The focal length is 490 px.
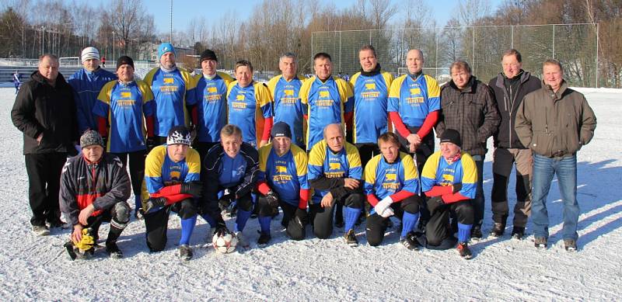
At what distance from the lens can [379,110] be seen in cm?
524

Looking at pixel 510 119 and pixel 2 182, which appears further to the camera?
pixel 2 182

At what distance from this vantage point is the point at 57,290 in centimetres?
344

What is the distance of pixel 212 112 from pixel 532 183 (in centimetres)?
350

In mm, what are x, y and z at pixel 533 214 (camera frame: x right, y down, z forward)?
(2021, 578, 4406)

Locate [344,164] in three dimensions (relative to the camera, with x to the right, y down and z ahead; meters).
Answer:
(0.32, 0.14, 4.76)

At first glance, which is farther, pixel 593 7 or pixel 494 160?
pixel 593 7

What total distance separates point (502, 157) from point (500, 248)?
917 millimetres

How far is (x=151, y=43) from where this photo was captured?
74438mm

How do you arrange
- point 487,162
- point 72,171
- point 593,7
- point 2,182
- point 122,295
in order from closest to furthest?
1. point 122,295
2. point 72,171
3. point 2,182
4. point 487,162
5. point 593,7

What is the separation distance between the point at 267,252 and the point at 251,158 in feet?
3.11

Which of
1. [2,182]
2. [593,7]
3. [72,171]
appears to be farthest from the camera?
[593,7]

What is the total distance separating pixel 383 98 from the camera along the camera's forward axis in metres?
5.24

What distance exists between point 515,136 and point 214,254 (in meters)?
3.01

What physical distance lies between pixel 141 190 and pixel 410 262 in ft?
9.98

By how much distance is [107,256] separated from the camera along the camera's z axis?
4.16 metres

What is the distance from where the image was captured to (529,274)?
375cm

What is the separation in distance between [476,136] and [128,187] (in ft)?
10.7

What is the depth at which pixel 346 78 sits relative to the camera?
33219 millimetres

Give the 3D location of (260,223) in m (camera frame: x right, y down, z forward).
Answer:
(-0.51, 0.73, 4.88)

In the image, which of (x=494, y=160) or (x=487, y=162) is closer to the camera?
(x=494, y=160)

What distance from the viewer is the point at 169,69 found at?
5555 mm

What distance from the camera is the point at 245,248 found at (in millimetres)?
4383
